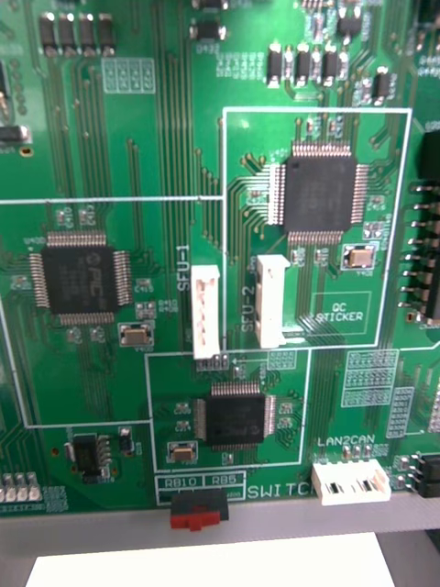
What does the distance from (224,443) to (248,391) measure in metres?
0.011

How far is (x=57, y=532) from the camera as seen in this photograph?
67mm

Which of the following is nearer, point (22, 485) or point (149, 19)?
point (149, 19)

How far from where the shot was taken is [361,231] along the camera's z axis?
0.171 ft

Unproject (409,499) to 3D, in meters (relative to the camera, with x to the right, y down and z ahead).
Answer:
(0.038, 0.041, 0.070)

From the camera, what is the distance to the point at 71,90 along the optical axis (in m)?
0.044

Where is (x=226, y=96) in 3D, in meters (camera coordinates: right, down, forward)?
(0.002, -0.025, 0.045)

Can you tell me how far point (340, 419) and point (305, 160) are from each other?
44 mm

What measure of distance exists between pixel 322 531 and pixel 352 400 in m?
0.031

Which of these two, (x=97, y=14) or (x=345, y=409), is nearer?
(x=97, y=14)

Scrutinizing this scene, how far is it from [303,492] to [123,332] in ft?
0.152

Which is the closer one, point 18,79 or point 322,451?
point 18,79

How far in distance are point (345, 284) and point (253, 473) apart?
0.125ft

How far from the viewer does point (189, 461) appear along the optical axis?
0.063 m

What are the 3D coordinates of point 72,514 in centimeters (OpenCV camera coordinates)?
(-2.6, 4.1, 6.6)

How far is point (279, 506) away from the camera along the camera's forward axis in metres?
0.069

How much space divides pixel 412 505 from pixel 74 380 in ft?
0.227

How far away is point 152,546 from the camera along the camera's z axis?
0.070m

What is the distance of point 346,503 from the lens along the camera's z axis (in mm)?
70

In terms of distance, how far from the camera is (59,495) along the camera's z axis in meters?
0.064

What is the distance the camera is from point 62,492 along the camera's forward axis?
6.4 centimetres
